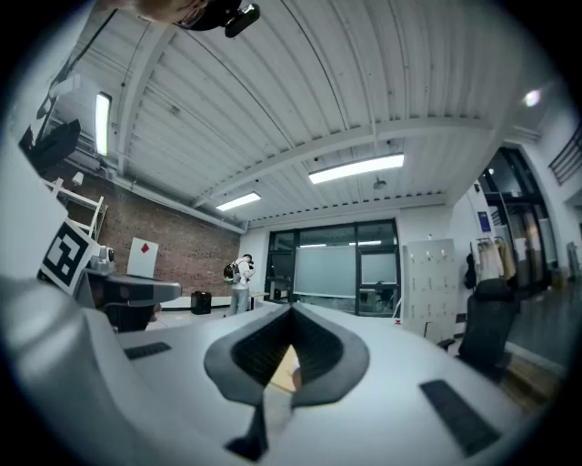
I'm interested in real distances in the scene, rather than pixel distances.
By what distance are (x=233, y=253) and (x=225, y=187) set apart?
2591mm

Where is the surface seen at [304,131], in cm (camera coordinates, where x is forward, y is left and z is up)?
(139.3, -13.4, 123.4)

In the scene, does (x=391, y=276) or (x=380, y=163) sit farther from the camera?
(x=391, y=276)

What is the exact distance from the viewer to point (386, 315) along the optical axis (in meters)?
2.34

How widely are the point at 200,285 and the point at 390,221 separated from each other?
5.08 m

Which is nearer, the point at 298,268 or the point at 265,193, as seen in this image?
the point at 265,193

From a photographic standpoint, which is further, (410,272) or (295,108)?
(410,272)

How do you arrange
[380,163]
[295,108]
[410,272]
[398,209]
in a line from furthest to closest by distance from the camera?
[398,209] > [410,272] > [380,163] > [295,108]

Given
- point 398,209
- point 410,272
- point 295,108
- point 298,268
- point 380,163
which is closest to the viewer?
point 295,108

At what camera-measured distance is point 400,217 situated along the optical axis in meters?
2.43

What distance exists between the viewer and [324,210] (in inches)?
127.13

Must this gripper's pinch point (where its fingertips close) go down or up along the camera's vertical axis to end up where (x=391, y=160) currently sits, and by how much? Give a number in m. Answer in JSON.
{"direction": "up", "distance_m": 0.886}

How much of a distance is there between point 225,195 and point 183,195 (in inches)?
47.37

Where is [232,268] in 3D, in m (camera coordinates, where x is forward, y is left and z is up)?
(2.515, 1.182, -0.633)

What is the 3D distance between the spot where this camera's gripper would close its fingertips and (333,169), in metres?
1.71

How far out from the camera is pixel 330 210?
3155mm

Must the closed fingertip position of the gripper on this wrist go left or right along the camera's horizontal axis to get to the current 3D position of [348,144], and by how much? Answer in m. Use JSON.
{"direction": "right", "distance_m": 0.622}

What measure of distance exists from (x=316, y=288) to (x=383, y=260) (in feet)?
5.50

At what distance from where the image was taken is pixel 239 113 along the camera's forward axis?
3.797ft

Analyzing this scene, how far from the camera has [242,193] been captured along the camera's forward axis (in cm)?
280.6

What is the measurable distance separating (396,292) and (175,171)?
5.06m

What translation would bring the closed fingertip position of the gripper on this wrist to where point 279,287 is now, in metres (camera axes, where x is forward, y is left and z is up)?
(3.700, 0.374, -1.433)

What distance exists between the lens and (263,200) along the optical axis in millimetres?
3104

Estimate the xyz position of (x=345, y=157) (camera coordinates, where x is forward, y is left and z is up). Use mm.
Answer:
(1710, -736, 1110)

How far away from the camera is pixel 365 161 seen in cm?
131.4

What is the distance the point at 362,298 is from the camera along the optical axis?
2.67 metres

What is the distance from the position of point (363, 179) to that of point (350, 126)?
107.3cm
